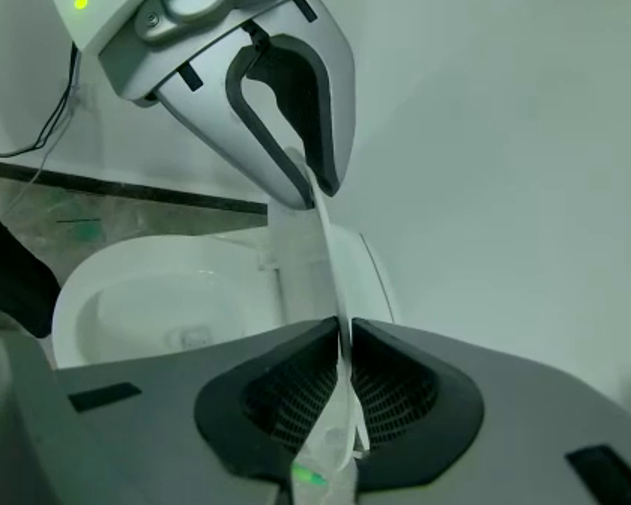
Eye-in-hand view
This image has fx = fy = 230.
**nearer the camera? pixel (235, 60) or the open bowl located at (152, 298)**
pixel (235, 60)

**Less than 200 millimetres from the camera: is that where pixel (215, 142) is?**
Yep.

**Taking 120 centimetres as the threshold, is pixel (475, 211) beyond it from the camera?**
Nope.

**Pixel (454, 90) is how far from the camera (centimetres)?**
48.4

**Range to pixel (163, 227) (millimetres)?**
775

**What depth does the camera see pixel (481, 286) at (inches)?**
19.3

